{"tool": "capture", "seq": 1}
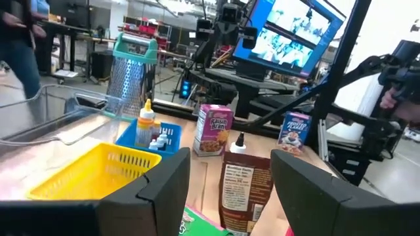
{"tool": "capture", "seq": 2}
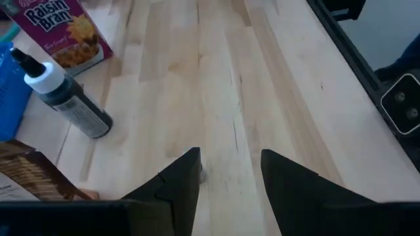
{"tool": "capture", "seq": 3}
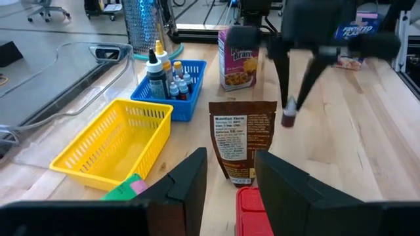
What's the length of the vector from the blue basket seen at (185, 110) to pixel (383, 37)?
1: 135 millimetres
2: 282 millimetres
2
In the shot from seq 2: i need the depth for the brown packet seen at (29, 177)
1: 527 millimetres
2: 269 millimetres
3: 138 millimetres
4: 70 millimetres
3
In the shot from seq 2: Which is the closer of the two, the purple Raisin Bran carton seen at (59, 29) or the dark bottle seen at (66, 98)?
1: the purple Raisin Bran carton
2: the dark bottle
2
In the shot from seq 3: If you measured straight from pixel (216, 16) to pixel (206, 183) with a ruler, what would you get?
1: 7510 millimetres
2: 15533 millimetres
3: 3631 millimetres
3
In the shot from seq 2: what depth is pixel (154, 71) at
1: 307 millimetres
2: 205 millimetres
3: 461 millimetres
1
